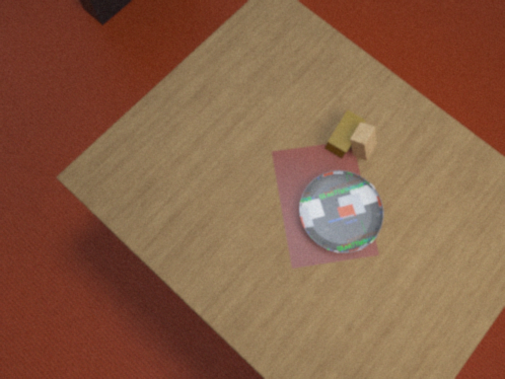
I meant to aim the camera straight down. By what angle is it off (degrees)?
16

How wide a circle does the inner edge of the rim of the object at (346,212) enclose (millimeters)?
212

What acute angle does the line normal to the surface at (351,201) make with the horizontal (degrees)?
90

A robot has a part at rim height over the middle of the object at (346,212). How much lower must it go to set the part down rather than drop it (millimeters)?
21

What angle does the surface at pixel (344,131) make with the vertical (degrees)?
90

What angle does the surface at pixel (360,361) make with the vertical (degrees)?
90

